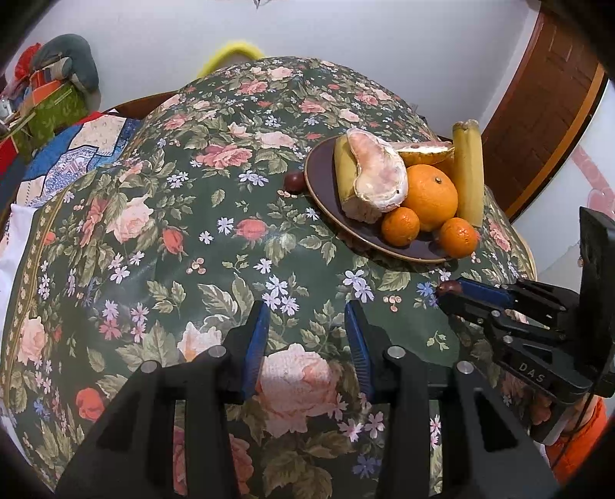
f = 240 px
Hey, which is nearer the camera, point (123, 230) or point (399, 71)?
point (123, 230)
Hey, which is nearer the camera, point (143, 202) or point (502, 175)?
point (143, 202)
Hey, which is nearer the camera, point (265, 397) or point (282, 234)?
point (265, 397)
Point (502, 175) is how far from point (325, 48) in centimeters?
roughly 173.1 cm
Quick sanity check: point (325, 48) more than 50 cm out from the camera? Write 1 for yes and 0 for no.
1
